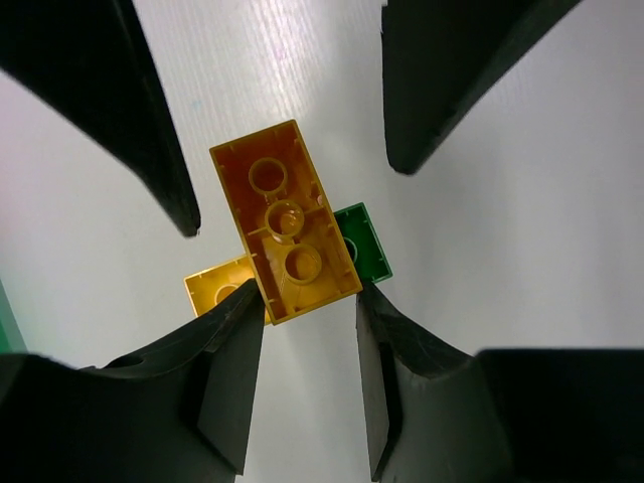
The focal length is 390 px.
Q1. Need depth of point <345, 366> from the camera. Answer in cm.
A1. Its depth is about 30 cm.

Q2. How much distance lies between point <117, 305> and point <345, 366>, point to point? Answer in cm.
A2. Roughly 18 cm in a straight line.

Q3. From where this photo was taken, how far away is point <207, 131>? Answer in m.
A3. The camera is 0.28 m from point <207, 131>.

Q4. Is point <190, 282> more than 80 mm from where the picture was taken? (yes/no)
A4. yes

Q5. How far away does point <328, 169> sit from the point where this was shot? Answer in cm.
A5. It's roughly 28 cm from the lens.

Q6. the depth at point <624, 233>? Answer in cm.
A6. About 28 cm from the camera.

